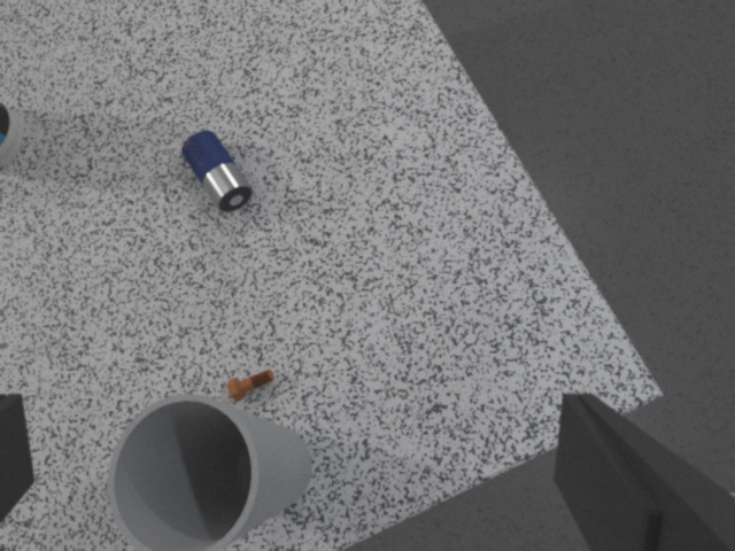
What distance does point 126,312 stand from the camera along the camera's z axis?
1.380ft

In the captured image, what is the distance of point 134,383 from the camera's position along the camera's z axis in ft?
1.33

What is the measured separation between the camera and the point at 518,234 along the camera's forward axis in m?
0.38

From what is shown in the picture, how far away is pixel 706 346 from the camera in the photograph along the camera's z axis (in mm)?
1204

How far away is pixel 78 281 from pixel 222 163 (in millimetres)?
131

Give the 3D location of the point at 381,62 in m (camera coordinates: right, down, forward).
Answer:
(0.010, -0.143, 0.430)

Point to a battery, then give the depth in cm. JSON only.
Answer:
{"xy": [217, 171], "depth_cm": 40.4}

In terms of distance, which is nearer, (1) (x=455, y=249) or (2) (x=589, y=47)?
(1) (x=455, y=249)

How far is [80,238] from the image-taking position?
442 millimetres

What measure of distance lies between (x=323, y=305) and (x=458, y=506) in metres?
0.95

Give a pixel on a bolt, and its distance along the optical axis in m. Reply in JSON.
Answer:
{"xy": [248, 383], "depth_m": 0.381}

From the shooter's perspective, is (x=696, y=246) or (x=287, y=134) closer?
(x=287, y=134)

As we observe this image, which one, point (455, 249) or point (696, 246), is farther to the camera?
point (696, 246)

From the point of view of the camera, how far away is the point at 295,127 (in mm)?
431

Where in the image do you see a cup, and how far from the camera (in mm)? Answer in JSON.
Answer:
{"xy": [202, 474], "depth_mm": 340}

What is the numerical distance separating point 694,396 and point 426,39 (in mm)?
1021

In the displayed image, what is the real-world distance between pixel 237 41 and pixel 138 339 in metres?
0.22

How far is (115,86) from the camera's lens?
46.9cm

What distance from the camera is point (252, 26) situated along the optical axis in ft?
1.50

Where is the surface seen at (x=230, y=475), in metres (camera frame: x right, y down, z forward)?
(-0.079, 0.115, 0.367)
